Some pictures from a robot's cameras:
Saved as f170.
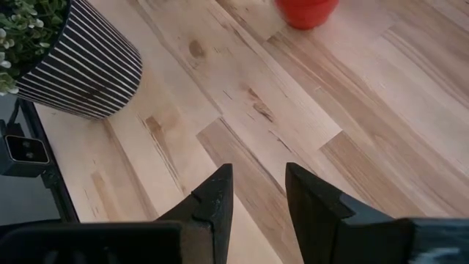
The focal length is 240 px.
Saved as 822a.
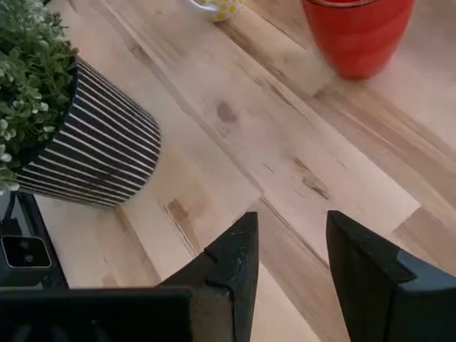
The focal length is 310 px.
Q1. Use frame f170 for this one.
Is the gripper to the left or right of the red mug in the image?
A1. Left

